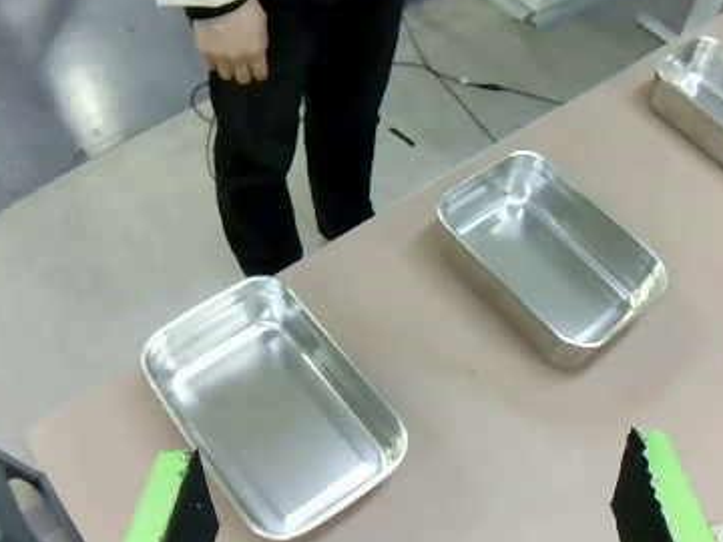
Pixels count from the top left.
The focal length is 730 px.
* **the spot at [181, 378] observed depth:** 55.3 centimetres.
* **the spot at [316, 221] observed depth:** 179.8 centimetres.
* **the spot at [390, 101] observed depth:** 204.8 centimetres.
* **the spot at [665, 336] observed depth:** 60.6 centimetres.
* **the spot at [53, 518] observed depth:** 129.1 centimetres.
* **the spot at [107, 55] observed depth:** 214.8 centimetres.
